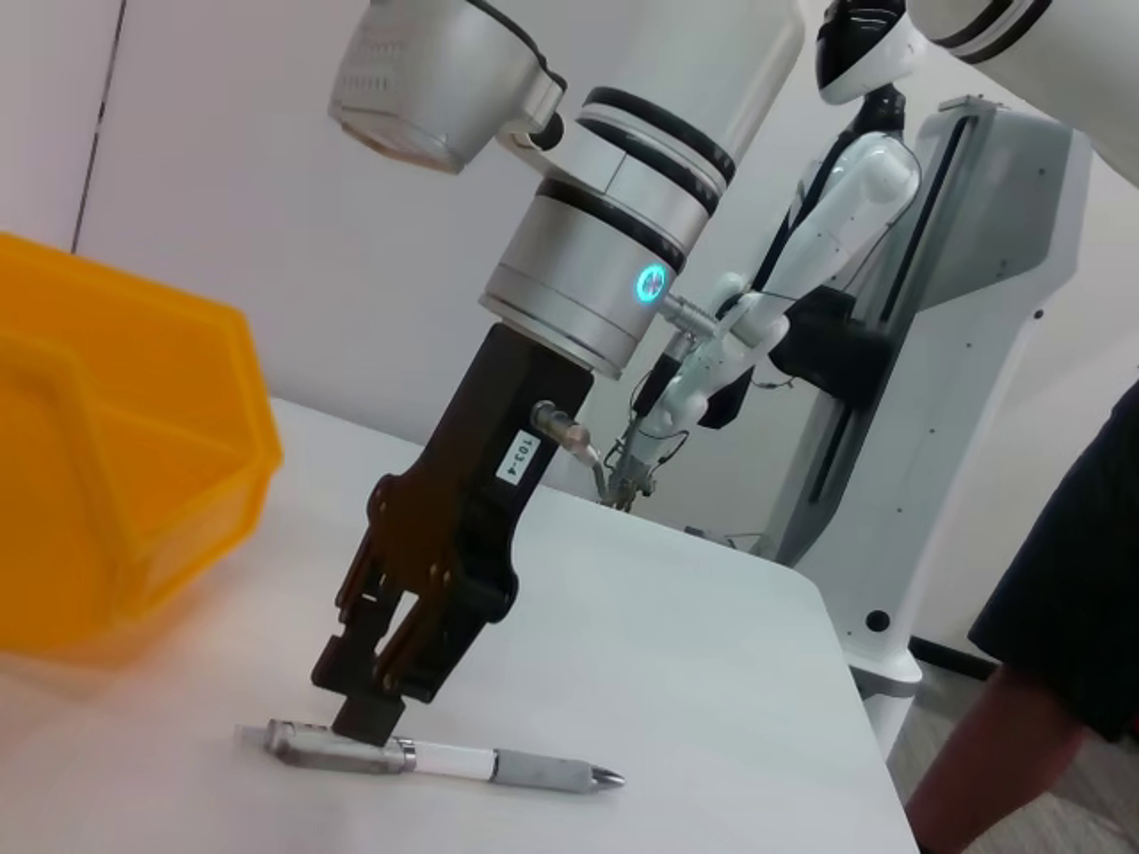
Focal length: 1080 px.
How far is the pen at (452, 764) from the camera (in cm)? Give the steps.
Real size ≈ 14.6 cm
Edge pixels: (241, 737), (619, 786)
Apparent size = sqrt((619 - 241)^2 + (786 - 737)^2) = 381 px
Depth = focal length * real size / apparent size = 1080 * 14.6 / 381 = 41.4 cm
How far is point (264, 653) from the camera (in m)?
0.450
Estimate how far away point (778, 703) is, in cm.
55.6
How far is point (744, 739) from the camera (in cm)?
50.8
